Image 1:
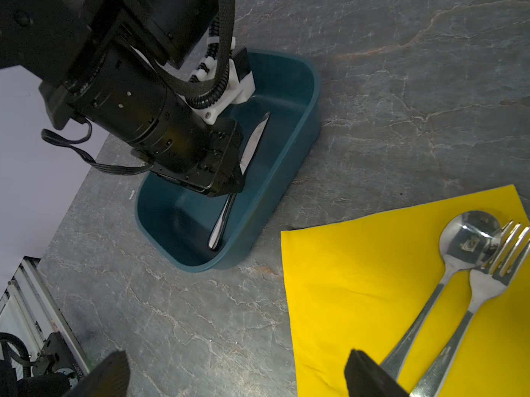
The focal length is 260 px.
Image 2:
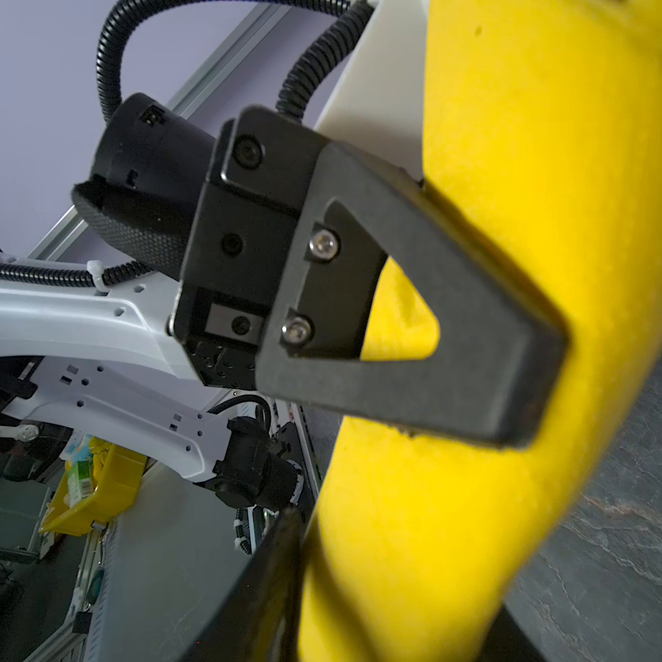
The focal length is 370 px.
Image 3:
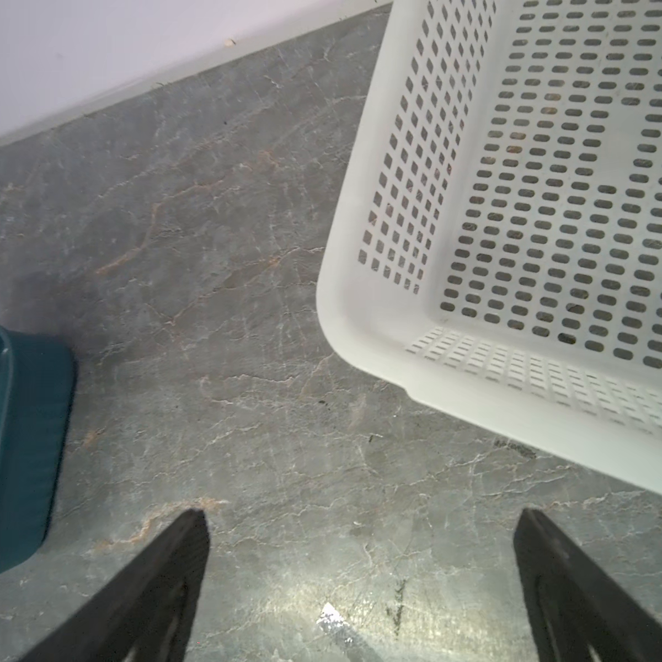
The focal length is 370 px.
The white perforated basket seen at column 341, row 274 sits 19.4 centimetres from the camera.
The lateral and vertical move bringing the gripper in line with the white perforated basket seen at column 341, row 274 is 0.7 centimetres to the left and 1.9 centimetres up.
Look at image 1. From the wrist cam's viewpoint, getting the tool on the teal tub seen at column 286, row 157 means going up.
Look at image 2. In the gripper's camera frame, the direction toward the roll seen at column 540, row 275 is up.
